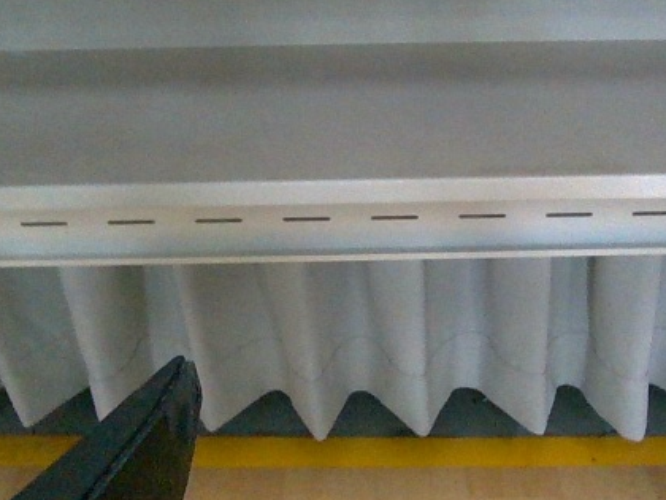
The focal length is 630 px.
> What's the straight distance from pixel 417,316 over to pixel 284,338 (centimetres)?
17.4 centimeters
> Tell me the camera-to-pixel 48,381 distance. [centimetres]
80.0 centimeters
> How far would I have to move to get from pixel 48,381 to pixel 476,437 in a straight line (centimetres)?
53.8 centimeters
